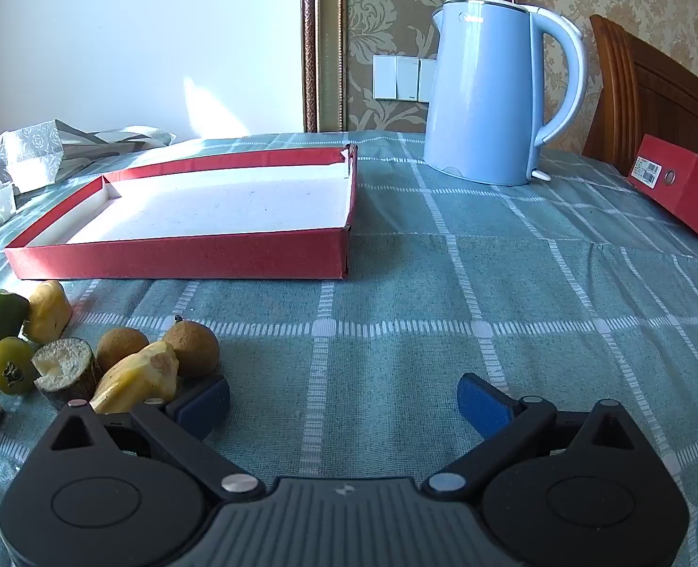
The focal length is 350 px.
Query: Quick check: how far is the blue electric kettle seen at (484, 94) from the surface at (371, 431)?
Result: approximately 37.3 cm
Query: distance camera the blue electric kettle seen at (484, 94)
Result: approximately 34.0 cm
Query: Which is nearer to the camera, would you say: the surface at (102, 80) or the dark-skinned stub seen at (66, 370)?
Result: the dark-skinned stub seen at (66, 370)
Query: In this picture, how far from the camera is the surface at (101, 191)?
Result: approximately 35.1 cm
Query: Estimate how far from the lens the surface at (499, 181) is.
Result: approximately 38.3 cm
